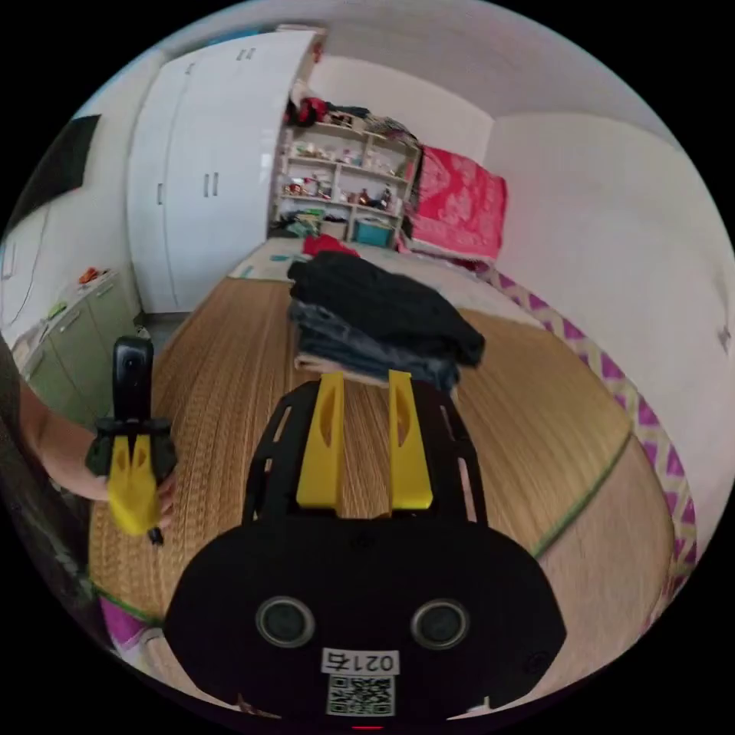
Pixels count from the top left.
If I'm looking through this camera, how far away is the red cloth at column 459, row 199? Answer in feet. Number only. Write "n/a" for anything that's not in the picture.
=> 7
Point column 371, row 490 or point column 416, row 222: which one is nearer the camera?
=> point column 371, row 490
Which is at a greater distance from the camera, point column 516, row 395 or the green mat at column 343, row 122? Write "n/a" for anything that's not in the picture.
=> n/a
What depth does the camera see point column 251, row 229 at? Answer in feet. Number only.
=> 6
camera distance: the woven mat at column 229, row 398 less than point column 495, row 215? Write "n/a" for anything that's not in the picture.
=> yes
